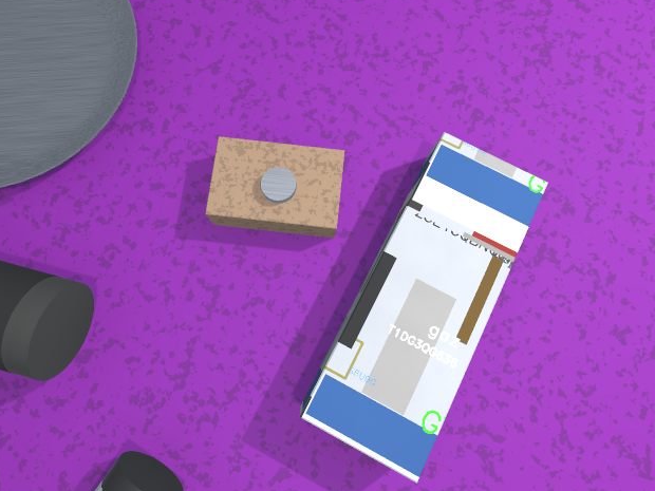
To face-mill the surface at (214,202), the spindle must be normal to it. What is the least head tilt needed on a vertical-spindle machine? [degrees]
~0°.
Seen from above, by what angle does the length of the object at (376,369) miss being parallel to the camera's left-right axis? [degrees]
~62°.
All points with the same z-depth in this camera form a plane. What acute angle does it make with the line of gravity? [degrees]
~78°.
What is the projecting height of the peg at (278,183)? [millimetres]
~6 millimetres.
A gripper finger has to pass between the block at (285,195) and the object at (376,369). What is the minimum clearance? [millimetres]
~32 millimetres.
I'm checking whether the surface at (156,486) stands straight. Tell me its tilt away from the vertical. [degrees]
~0°.
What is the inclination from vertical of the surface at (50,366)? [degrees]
~0°.
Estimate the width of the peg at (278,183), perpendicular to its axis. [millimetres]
~23 millimetres.
